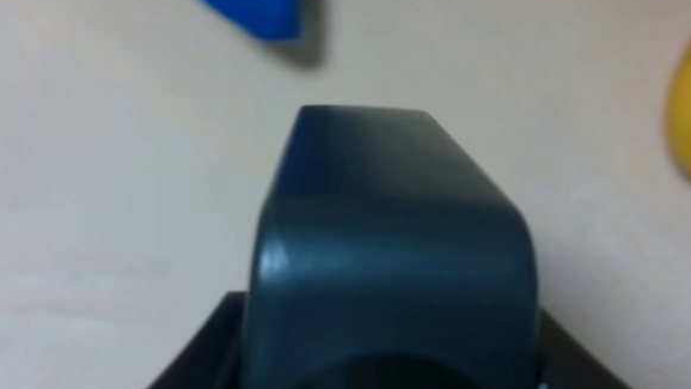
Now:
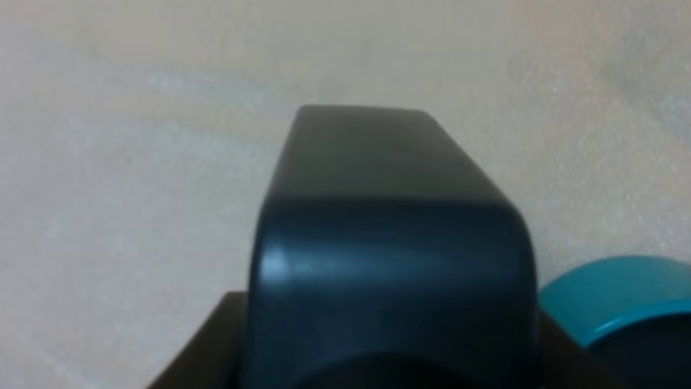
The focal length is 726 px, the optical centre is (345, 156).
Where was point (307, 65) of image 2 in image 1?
[133, 259]
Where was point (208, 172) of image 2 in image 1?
[69, 356]
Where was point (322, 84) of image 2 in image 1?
[146, 272]
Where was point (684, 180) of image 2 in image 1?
hidden
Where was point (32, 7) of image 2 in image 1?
out of view
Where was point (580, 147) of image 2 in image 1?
hidden
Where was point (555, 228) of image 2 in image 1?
hidden
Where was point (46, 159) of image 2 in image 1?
out of view
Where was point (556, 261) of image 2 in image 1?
hidden
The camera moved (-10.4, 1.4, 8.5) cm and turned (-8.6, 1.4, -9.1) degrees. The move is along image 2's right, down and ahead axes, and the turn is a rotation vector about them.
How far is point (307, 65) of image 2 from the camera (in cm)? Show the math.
Match in image 1: (133, 259)
Lens distortion: small
Corrected for the turn = (133, 259) rotated by (8.6, -1.4, 9.1) degrees = (110, 114)
Shift in x = 110 − 307 = -197 px
Pixels from centre = 110 − 345 = -235 px
Depth = (focal length × move right − pixels from centre × move ahead) / shift = (726 × (-10.4) − (-235) × 8.5) / (-197) = (-7550.4 − (-1997.5)) / (-197) = -5552.9 / (-197) = 28.2 cm
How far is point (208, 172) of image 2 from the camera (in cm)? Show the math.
Match in image 1: (69, 356)
Lens distortion: small
Corrected for the turn = (69, 356) rotated by (8.6, -1.4, 9.1) degrees = (36, 198)
Shift in x = 36 − 208 = -172 px
Pixels from centre = 36 − 345 = -309 px
Depth = (focal length × move right − pixels from centre × move ahead) / shift = (726 × (-10.4) − (-309) × 8.5) / (-172) = (-7550.4 − (-2626.5)) / (-172) = -4923.9 / (-172) = 28.6 cm
